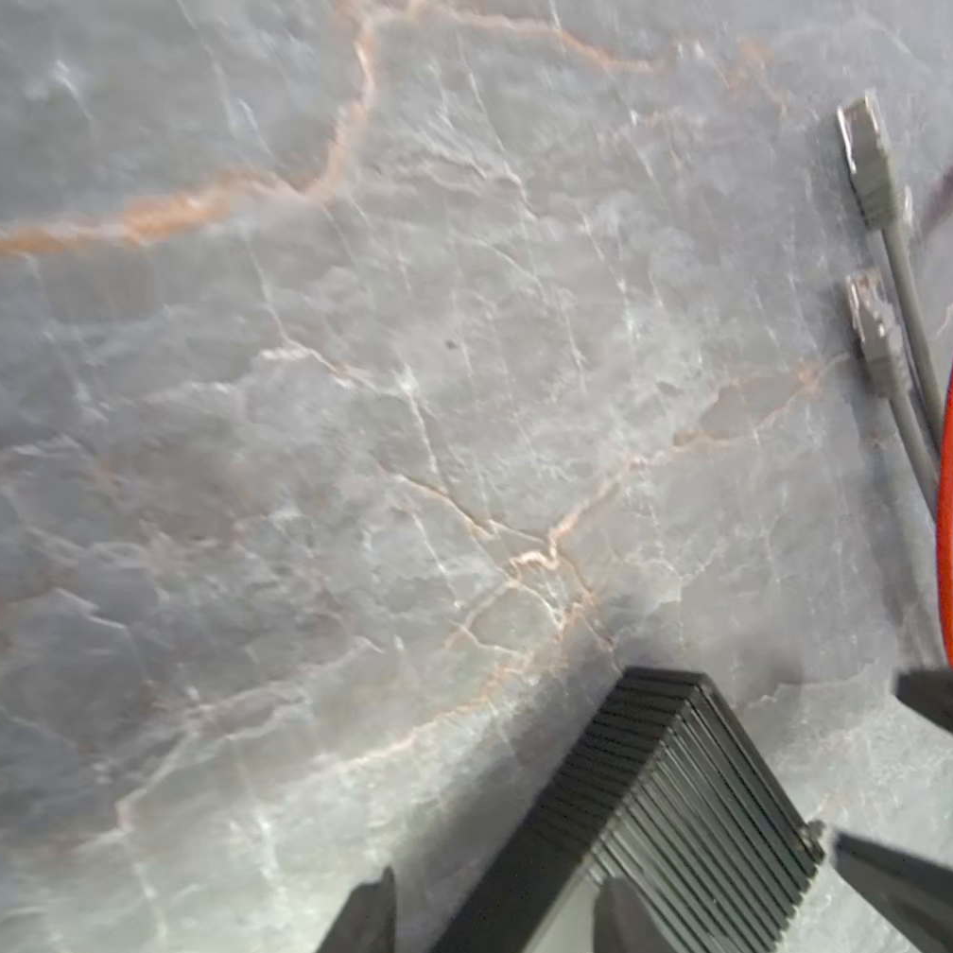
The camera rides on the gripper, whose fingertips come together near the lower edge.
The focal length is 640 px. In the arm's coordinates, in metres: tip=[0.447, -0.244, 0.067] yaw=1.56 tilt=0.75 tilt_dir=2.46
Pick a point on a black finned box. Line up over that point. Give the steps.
Black finned box: at (675, 775)
Spot straight below the gripper: (365, 836)
Error right in the image ≈ 0.064 m
Error up in the image ≈ 0.010 m
Image right, in the arm's axes = (cos(yaw), sin(yaw)) = (cos(1.56), sin(1.56)) = (0.011, 1.000)
Image up, in the arm's axes = (-sin(yaw), cos(yaw)) = (-1.000, 0.011)
Move = error right × image right + error up × image up = 0.064 × (0.011, 1.000) + 0.010 × (-1.000, 0.011) = (-0.009, 0.064) m
Goal = tip + move = (0.447, -0.244) + (-0.009, 0.064) = (0.438, -0.180) m
Length of the move = √((-0.009)² + 0.064²) = 0.065 m
Lined up to begin with (within 0.02 m)? 0.065 ≥ 0.02, so no
